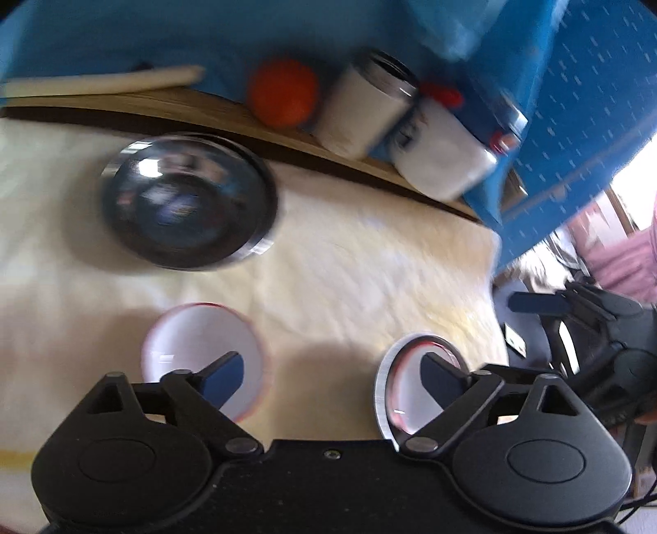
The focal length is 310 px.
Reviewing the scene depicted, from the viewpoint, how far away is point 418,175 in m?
0.318

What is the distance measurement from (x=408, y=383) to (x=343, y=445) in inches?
8.12

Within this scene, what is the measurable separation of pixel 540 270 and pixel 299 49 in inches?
66.74

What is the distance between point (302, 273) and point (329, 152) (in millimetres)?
127

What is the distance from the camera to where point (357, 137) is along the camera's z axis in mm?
276

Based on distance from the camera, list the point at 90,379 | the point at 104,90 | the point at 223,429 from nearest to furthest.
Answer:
the point at 223,429
the point at 90,379
the point at 104,90

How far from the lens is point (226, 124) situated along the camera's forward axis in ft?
0.828

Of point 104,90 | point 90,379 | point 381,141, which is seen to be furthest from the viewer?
point 381,141

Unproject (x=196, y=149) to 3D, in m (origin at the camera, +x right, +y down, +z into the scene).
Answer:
(-0.137, -0.133, 0.269)

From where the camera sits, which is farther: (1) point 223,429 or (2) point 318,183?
(2) point 318,183

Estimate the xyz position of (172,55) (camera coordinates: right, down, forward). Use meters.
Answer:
(-0.167, -0.236, 0.223)

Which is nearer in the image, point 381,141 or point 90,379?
point 90,379

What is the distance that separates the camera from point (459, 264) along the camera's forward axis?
16.17 inches

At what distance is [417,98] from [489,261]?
10.20 inches

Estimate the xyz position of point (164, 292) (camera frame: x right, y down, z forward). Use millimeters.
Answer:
(-135, 8, 221)

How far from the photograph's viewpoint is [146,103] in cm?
21.3

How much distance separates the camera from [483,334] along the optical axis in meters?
0.387

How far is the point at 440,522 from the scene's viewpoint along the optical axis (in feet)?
0.124

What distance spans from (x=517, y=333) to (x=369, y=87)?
1.051 meters

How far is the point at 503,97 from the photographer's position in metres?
0.230

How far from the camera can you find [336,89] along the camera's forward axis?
0.251 meters

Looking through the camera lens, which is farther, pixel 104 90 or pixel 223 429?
pixel 104 90

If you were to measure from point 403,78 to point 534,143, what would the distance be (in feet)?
1.028
